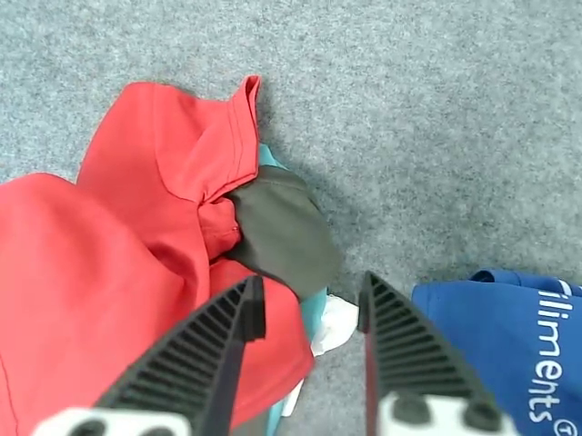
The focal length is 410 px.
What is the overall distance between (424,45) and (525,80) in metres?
0.079

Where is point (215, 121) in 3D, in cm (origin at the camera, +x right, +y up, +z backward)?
(-5.2, 6.8, -28.7)

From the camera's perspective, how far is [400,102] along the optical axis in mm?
308

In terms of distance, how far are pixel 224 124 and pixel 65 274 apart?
14.4cm

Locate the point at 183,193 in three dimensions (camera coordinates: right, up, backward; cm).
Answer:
(-6.4, 1.5, -24.7)

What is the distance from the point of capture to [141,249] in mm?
196

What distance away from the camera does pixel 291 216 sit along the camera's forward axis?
233 millimetres

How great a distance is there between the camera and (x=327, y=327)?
9.37 inches

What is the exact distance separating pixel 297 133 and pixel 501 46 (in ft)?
0.552

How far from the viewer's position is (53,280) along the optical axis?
0.184 m

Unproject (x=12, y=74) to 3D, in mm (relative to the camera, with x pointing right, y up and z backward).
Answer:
(-214, 111, -317)

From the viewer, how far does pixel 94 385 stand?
0.541ft

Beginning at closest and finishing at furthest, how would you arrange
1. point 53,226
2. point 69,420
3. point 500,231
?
point 69,420 < point 53,226 < point 500,231

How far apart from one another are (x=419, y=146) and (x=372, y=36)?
0.303ft

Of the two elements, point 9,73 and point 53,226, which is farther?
point 9,73

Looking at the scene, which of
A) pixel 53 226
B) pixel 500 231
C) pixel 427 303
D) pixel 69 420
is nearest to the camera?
pixel 69 420

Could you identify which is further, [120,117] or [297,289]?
[120,117]

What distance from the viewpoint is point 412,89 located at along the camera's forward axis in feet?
1.016

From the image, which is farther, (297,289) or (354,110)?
(354,110)

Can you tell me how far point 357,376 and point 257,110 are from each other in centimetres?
20.6

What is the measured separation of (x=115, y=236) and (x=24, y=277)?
4.5 centimetres

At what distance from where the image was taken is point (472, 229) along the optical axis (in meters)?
0.297

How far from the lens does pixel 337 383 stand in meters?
0.285
